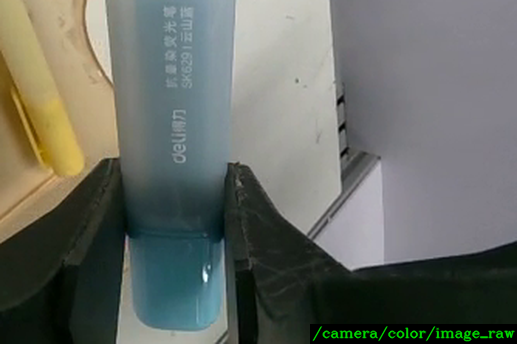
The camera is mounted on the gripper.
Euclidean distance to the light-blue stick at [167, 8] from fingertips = 53 mm
